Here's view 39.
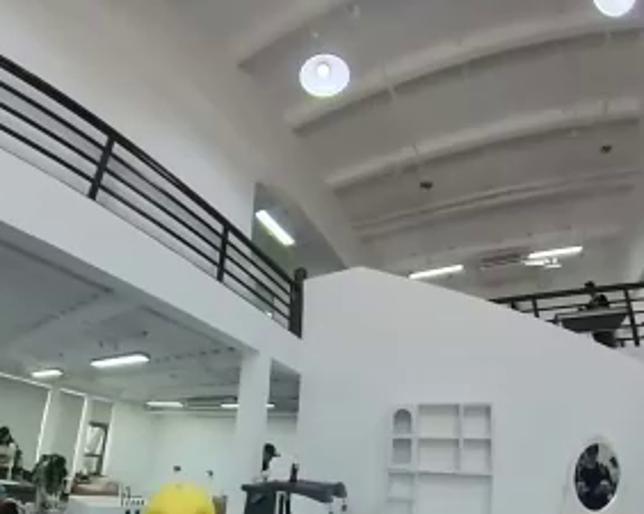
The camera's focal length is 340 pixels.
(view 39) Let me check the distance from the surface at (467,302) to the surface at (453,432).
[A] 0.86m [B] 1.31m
B
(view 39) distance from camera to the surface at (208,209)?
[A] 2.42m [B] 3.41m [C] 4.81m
B
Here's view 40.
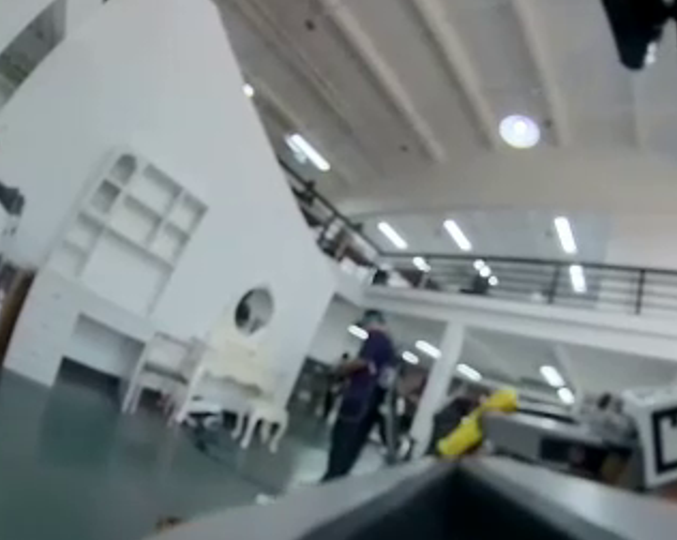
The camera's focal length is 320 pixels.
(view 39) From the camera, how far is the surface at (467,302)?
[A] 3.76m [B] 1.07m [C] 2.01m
A
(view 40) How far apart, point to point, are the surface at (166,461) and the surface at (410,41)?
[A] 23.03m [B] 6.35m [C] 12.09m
B
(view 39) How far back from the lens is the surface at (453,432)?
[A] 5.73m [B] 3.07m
B
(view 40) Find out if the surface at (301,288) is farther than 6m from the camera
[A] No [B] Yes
A
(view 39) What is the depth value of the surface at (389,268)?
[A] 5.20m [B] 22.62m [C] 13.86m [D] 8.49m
D
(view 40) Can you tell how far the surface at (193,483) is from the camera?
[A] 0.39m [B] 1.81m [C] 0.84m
B
